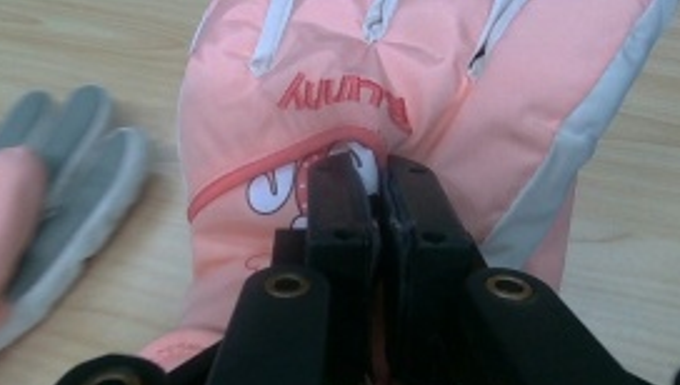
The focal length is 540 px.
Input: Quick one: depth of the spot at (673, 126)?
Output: 0.282m.
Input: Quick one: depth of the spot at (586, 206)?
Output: 0.261m.
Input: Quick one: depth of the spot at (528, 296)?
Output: 0.071m.
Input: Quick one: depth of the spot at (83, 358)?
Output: 0.226m.
